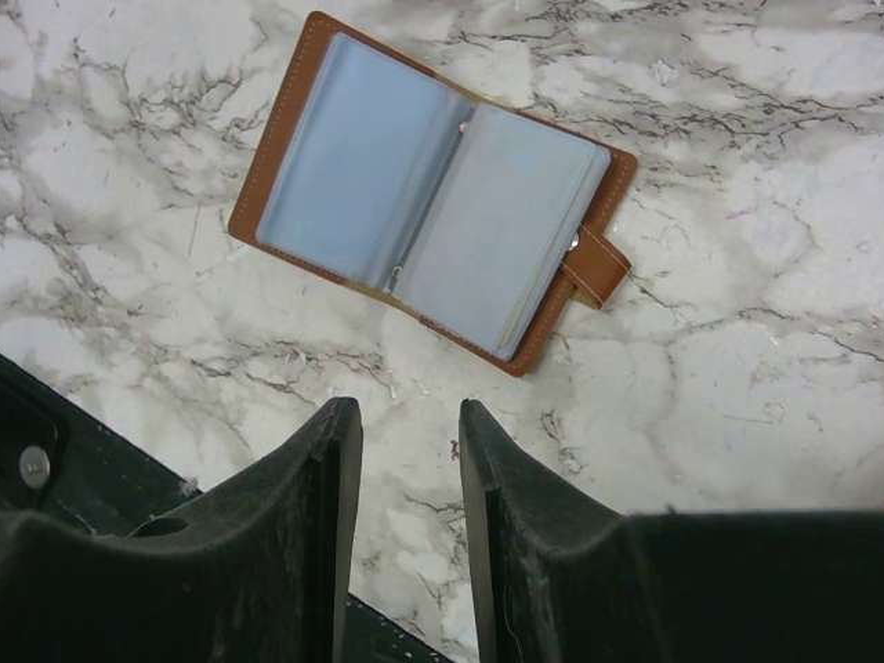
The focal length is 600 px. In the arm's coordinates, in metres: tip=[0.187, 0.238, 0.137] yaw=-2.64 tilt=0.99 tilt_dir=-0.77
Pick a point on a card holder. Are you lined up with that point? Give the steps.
Card holder: pixel (423, 194)
Spot straight below the gripper: (536, 390)
Offset right in the image ≈ -0.047 m
Offset up in the image ≈ 0.089 m
Image right, in the arm's axes = (cos(yaw), sin(yaw)) = (cos(-2.64), sin(-2.64)) = (-0.877, -0.481)
Image up, in the arm's axes = (-sin(yaw), cos(yaw)) = (0.481, -0.877)
Move = offset right × image right + offset up × image up = -0.047 × (-0.877, -0.481) + 0.089 × (0.481, -0.877) = (0.084, -0.055) m
Target = tip + move = (0.187, 0.238) + (0.084, -0.055) = (0.271, 0.183) m
Distance to move = √(0.084² + (-0.055)²) = 0.100 m
Lined up (within 0.02 m)? 0.100 ≥ 0.02, so no
